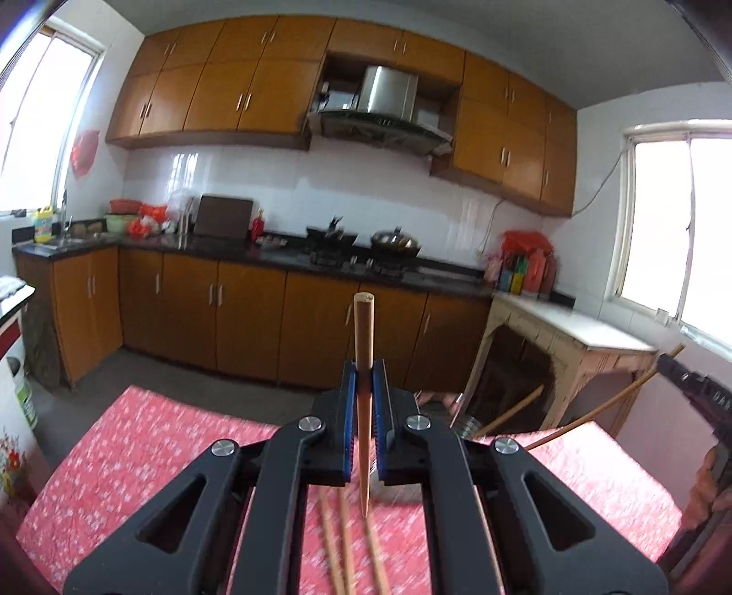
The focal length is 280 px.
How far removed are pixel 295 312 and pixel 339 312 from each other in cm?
22.7

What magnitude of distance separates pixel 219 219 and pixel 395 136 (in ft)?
4.213

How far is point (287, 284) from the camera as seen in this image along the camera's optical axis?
139.3cm

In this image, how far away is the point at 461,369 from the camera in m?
1.665

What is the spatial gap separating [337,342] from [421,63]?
1.815 meters

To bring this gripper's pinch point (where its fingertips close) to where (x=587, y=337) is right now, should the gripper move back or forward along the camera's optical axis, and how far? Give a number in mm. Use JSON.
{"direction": "forward", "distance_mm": 715}

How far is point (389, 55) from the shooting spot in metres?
1.282

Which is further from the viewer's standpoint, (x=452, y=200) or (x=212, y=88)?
(x=452, y=200)

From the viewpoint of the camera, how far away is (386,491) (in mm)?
356

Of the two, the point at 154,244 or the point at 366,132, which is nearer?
the point at 154,244

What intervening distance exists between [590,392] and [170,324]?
2.551 metres

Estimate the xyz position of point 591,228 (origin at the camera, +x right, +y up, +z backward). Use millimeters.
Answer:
(1616, 492, -1494)

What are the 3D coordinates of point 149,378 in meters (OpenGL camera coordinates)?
(-1.253, -0.471, -1.236)

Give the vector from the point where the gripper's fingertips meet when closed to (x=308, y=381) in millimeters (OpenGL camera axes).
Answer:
(-328, -455, -1438)

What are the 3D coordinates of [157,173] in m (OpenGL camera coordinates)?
(-1.637, 0.974, -1.614)

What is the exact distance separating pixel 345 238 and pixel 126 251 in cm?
135.9

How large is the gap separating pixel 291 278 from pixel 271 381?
0.642 metres

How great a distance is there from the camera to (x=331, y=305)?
1449 mm

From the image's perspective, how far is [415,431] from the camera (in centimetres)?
7.1

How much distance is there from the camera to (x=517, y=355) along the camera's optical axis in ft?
5.432

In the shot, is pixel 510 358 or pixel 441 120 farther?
pixel 441 120

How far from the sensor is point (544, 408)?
54.43 inches

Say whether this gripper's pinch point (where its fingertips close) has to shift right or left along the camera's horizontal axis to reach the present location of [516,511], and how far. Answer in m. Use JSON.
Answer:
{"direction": "right", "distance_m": 0.033}

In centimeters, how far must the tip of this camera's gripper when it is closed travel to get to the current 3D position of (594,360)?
112.0

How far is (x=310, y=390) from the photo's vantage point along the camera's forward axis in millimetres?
1607
